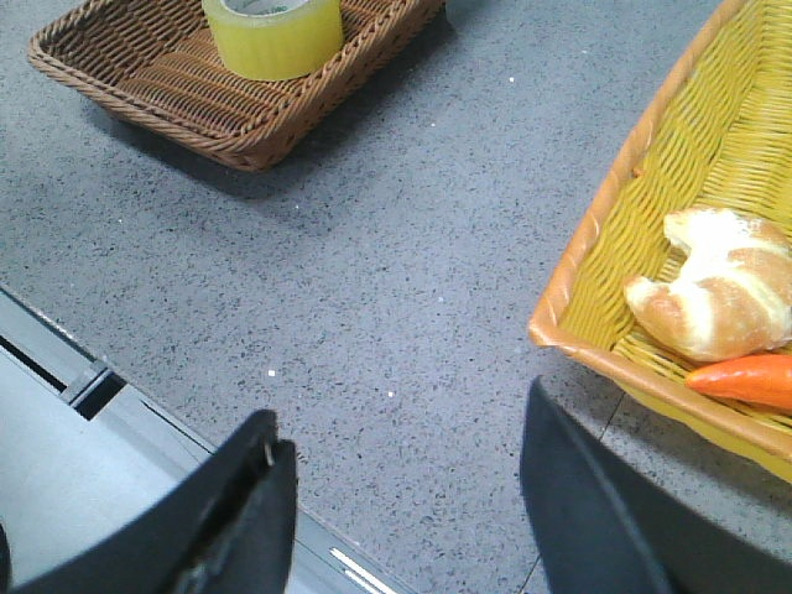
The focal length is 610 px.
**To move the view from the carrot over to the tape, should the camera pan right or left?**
Left

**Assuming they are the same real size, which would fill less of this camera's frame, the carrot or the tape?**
The tape

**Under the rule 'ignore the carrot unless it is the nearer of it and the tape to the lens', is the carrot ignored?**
No

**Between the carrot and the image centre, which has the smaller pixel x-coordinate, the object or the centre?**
The centre

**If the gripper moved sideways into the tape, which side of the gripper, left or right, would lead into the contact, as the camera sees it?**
Left

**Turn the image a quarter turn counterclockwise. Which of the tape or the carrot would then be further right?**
The carrot

